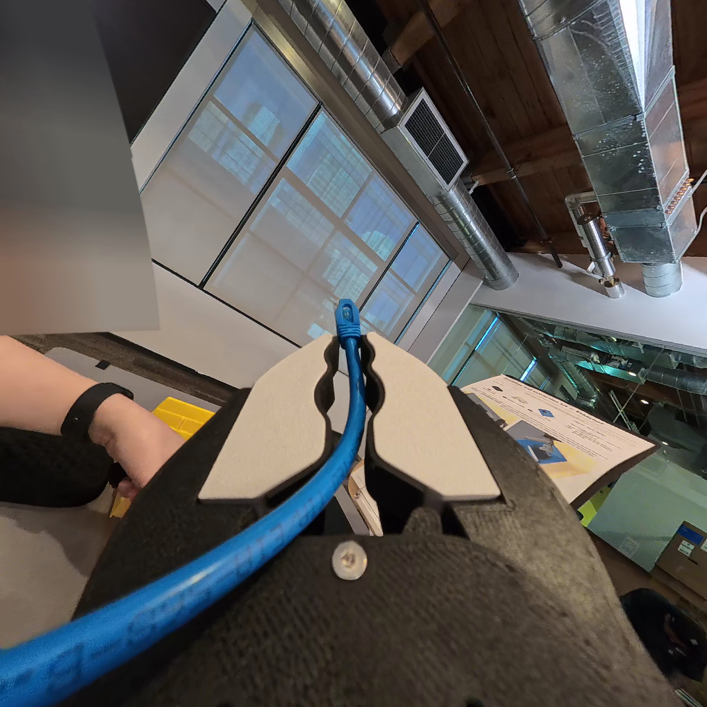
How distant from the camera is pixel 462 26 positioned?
213.5cm

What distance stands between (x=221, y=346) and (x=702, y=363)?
441.4 cm

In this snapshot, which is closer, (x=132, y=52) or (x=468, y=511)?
(x=468, y=511)

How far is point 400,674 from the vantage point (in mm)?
39

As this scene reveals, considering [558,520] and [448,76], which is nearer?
[558,520]

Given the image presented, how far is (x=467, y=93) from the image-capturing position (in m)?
2.030

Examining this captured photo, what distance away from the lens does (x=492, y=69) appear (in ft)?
7.447

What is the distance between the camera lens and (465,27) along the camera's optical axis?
2122 mm

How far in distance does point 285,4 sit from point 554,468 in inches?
114.38

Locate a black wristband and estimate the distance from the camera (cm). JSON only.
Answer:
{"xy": [91, 407], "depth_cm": 28.8}

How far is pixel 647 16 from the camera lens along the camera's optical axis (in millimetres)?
1166

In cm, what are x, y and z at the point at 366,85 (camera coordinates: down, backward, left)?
(-194.5, -215.6, -9.5)

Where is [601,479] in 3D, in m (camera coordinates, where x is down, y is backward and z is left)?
(0.175, -0.412, -0.345)

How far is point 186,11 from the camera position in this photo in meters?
1.087

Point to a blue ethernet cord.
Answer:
(354, 394)

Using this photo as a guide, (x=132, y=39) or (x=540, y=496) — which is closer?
(x=540, y=496)

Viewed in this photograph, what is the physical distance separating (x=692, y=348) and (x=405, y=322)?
2540 millimetres

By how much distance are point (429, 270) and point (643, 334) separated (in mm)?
2207

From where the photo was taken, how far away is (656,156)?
153.9 centimetres
